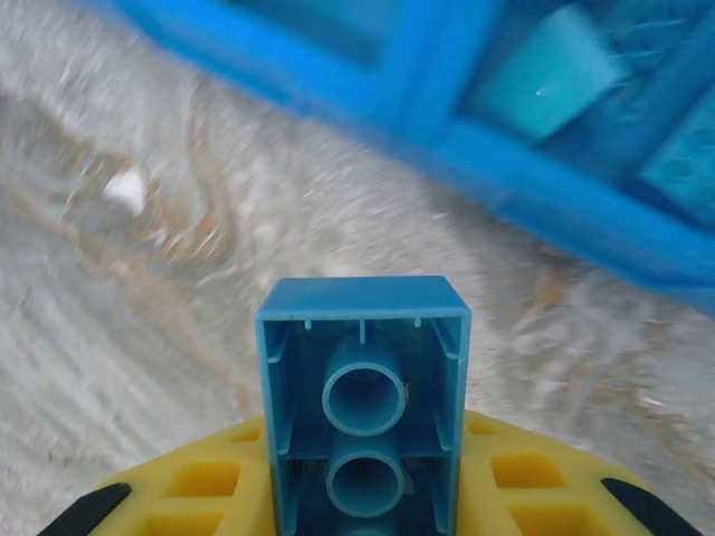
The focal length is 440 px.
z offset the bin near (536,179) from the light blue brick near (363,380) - 55 millimeters
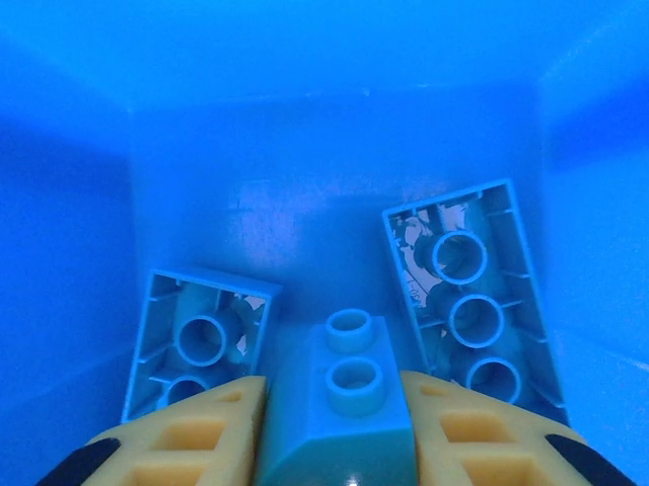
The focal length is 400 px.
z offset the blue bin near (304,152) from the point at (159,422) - 61 millimeters
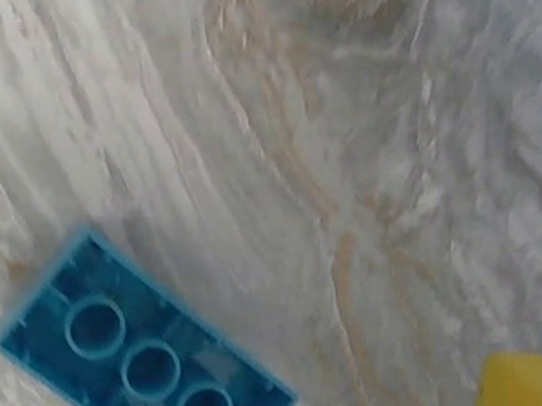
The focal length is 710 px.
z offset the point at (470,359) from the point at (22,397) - 43 millimeters
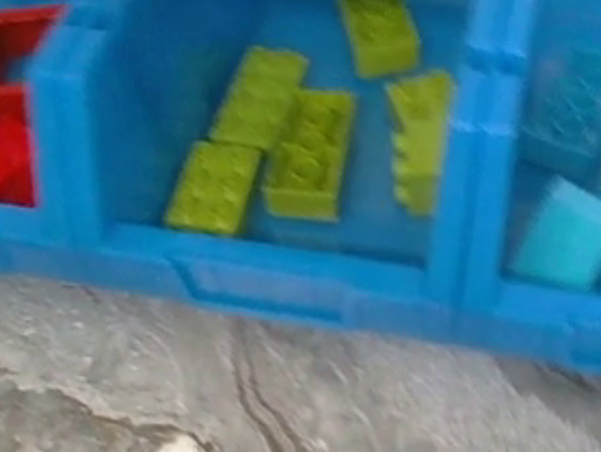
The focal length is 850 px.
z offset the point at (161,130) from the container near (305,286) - 50 millimeters
